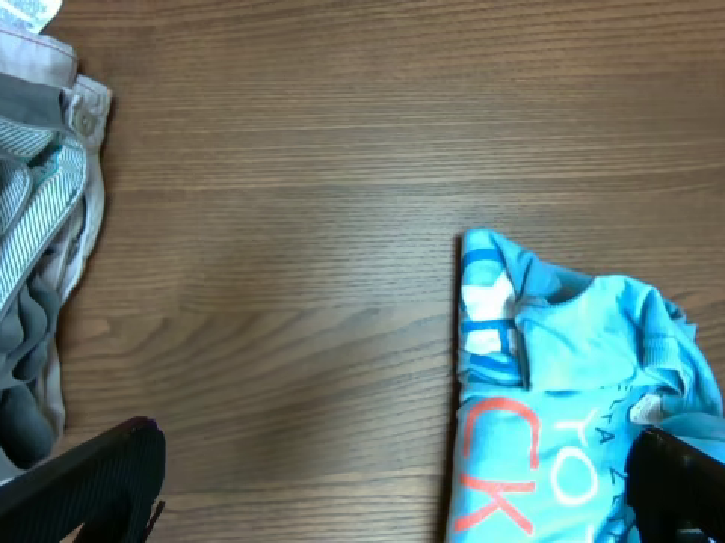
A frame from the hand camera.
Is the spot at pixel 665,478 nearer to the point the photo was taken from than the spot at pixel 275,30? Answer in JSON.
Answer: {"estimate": true}
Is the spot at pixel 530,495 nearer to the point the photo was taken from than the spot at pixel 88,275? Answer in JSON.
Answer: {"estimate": true}
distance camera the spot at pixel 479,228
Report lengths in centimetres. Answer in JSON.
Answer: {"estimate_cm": 36.8}
